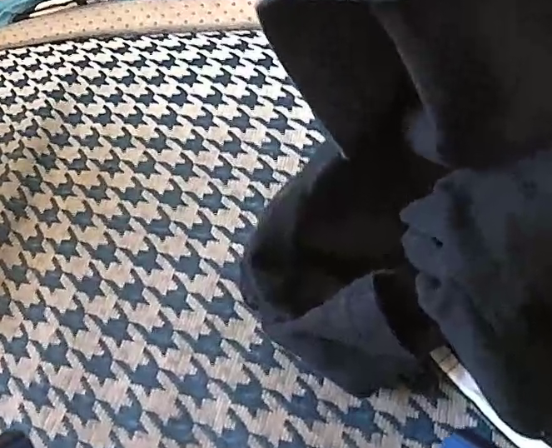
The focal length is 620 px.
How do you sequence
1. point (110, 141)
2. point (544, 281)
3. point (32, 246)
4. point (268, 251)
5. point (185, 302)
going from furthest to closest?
point (110, 141) > point (32, 246) > point (185, 302) > point (268, 251) > point (544, 281)

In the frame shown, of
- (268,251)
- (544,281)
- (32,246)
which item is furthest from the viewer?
(32,246)

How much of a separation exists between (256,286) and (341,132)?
0.065 m

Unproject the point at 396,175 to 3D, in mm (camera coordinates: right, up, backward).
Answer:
(45, 18, -227)

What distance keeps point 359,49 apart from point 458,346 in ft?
0.310

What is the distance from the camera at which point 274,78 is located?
0.408 metres

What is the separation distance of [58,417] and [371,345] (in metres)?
0.146

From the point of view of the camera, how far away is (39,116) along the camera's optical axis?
412 mm

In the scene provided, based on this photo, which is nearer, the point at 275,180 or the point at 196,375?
the point at 196,375

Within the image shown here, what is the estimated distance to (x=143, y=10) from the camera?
0.480 meters

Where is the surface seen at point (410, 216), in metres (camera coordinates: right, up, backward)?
(0.046, 0.003, -0.208)

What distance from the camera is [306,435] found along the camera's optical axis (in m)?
0.239

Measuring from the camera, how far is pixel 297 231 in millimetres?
229

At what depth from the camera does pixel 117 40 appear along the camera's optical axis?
0.485 m

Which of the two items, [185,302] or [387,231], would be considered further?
[185,302]

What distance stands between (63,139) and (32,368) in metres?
0.178

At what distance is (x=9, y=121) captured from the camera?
425 millimetres

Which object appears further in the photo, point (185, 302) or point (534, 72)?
point (185, 302)

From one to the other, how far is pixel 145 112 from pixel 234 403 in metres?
0.224

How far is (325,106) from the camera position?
0.683ft

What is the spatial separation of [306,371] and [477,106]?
0.135m

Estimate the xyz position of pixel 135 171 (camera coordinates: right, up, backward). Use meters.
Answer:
(-0.084, 0.032, -0.366)

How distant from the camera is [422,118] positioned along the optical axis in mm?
203
